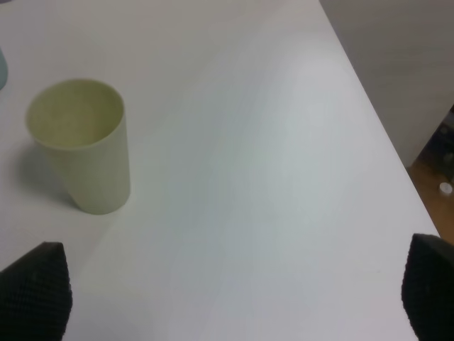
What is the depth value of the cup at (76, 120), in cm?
The depth is 35.4 centimetres.
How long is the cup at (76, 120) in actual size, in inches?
Best guess, 4.5 inches.
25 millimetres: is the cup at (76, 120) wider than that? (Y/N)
Y
